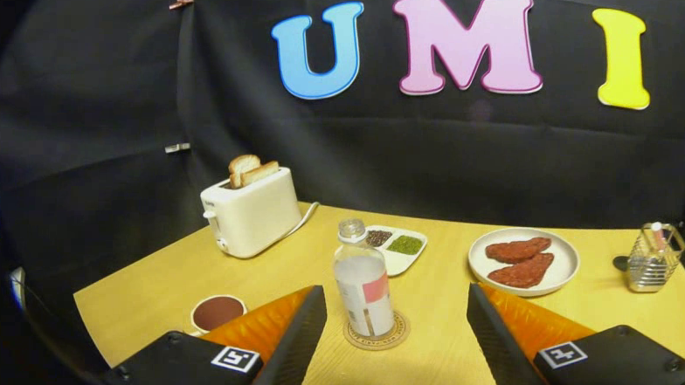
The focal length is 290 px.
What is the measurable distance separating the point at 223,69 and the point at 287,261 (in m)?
0.850

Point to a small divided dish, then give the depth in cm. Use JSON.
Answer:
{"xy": [397, 248], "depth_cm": 53.2}

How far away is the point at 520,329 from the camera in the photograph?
86 mm

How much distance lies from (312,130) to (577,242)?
2.504 feet

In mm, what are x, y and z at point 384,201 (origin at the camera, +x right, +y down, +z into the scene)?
(119, 29, 806)

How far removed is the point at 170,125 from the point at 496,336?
1.372 metres

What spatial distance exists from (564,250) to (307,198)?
29.88 inches

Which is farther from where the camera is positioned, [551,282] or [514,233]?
[514,233]

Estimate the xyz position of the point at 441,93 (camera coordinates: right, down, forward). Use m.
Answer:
(0.229, -0.270, 0.613)

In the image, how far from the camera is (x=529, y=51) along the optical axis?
18.42 inches

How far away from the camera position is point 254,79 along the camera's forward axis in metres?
0.871

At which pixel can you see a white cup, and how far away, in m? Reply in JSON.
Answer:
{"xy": [217, 311], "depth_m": 0.325}

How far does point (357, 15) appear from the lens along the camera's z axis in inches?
24.63

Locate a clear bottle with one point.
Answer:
(363, 279)

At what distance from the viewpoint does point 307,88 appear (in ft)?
2.575

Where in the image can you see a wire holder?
(654, 258)

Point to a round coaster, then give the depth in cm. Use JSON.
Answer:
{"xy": [378, 342], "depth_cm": 32.3}

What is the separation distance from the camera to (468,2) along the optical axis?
48.3cm

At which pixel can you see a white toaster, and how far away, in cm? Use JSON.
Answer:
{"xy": [252, 209], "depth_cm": 58.1}

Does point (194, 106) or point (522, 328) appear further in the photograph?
point (194, 106)

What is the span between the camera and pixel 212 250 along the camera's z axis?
671 mm

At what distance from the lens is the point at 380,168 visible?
773mm
